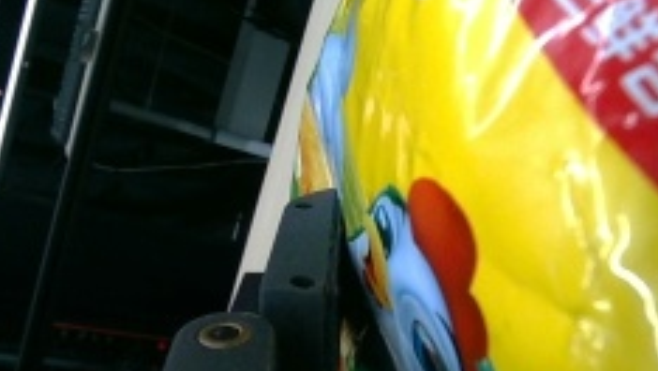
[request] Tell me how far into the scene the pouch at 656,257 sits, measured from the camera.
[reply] 4.5 centimetres.
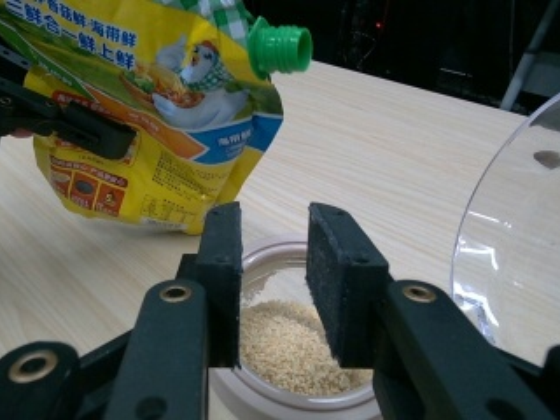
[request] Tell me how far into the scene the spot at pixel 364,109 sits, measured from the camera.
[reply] 48.7 centimetres.
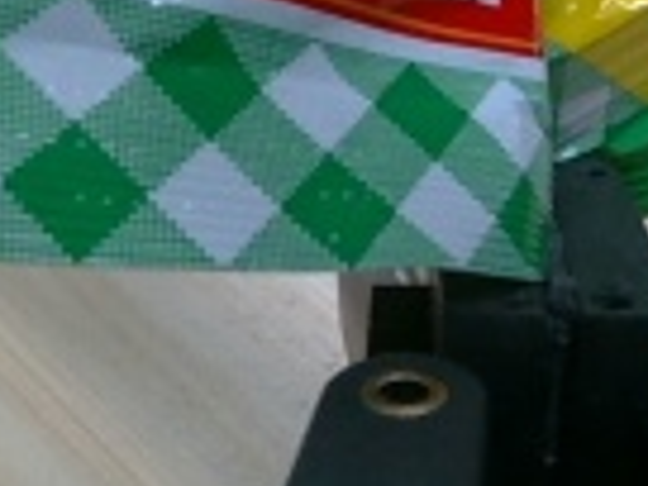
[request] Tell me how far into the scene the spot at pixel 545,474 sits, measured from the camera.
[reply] 8.2 centimetres.
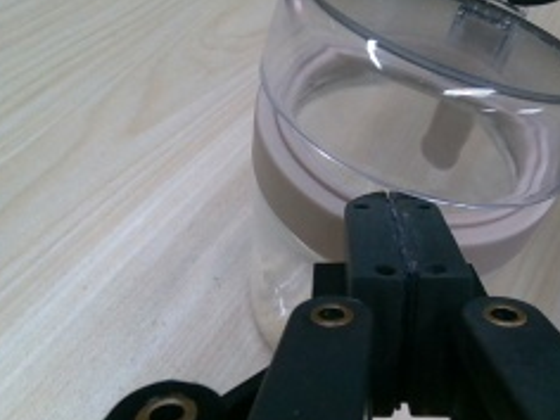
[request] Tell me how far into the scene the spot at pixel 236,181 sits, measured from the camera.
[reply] 23.8 centimetres.
